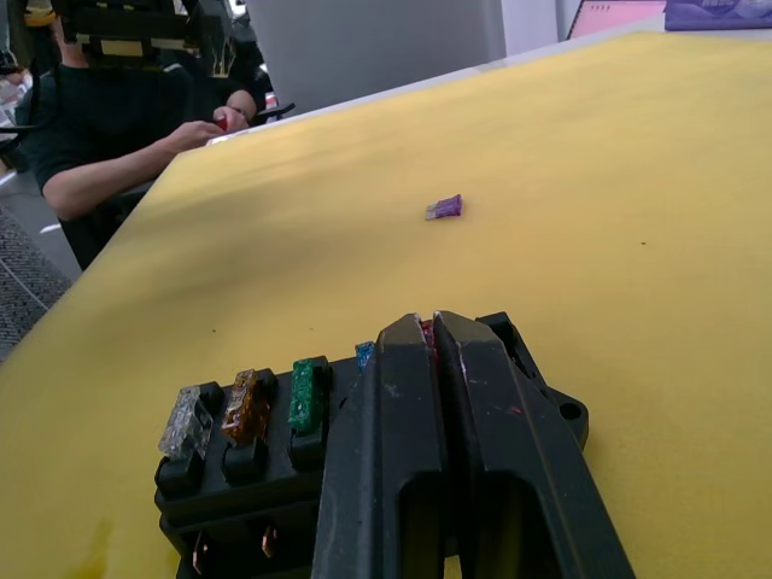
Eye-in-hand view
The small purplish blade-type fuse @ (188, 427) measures 1 cm across.
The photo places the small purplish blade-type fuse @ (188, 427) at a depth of 12 cm.
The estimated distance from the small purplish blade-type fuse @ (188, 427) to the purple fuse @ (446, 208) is 16 cm.
